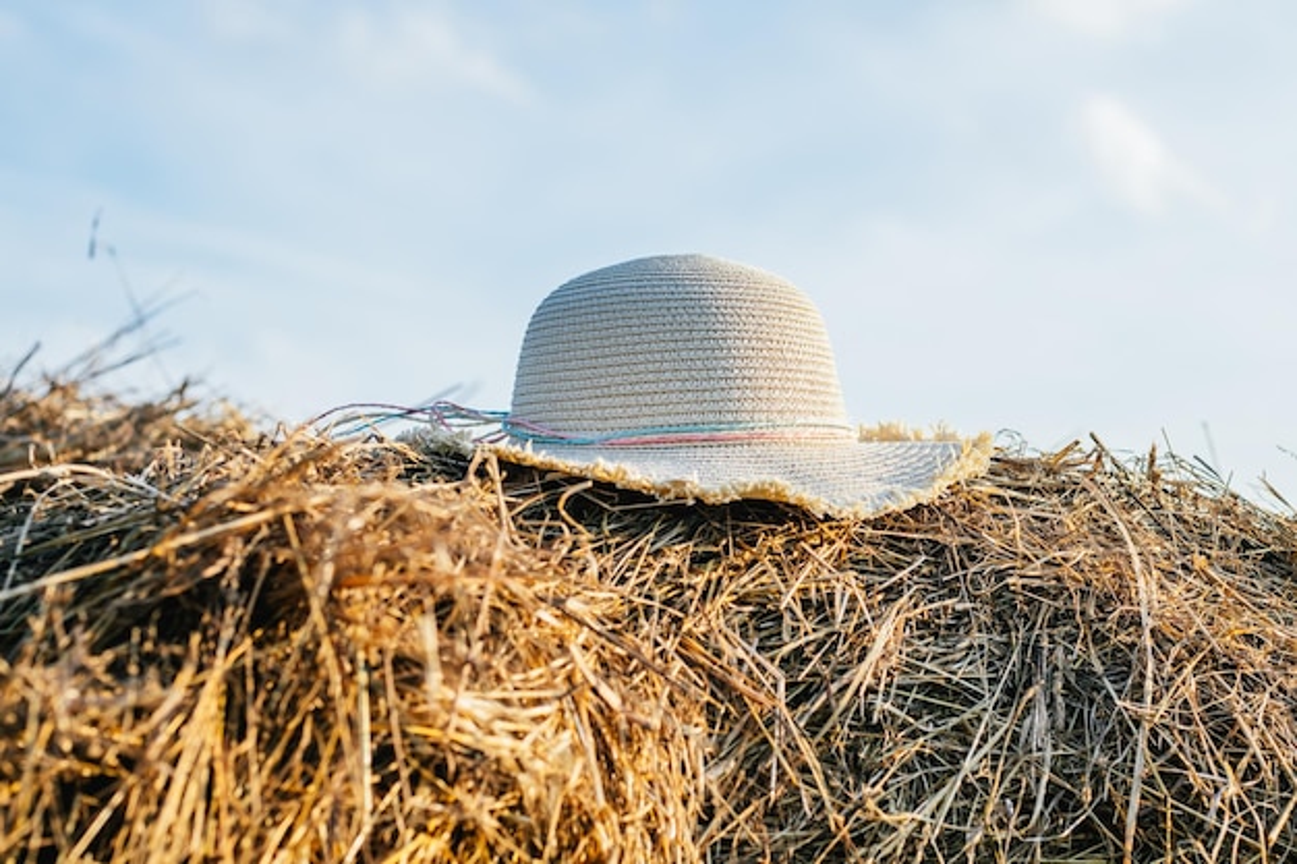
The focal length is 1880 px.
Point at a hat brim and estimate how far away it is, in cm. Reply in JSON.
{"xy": [777, 471], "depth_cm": 103.6}
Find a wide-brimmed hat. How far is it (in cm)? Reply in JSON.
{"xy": [707, 396], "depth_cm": 109.6}
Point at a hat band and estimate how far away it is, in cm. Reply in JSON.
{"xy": [678, 434], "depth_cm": 108.8}
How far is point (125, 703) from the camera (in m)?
0.722
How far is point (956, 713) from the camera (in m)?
0.956
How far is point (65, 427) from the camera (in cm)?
83.8
